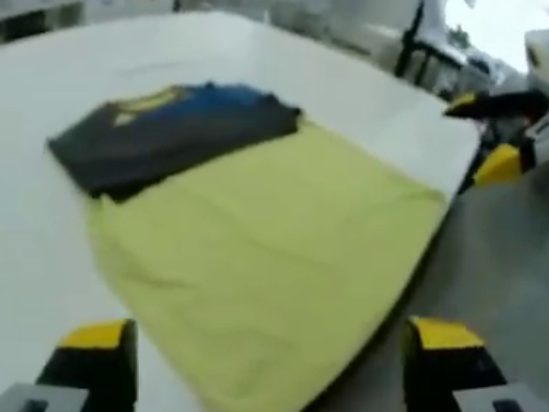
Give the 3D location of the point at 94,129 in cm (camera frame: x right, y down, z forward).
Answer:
(-23.3, -9.7, 34.4)

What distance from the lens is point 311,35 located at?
3.141m

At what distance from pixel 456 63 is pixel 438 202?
0.683m

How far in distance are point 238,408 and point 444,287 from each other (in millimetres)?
241

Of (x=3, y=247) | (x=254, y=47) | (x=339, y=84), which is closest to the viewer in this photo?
(x=3, y=247)

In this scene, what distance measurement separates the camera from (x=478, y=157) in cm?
55.3

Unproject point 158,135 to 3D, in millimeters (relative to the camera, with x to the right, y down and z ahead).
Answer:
(-143, -87, 357)

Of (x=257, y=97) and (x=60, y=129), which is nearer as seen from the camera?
(x=60, y=129)

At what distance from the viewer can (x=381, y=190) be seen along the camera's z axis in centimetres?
36.8

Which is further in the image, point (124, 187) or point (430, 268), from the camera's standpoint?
point (430, 268)

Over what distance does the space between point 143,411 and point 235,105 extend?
1.348 ft

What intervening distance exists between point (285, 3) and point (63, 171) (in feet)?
11.334

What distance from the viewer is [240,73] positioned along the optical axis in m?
0.586

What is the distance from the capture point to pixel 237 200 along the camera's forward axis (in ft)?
0.996

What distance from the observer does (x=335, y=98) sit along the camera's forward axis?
579 millimetres

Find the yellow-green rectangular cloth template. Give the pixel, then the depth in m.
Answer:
(259, 260), 0.255 m

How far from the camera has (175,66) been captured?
565mm

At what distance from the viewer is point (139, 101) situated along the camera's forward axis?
16.50 inches
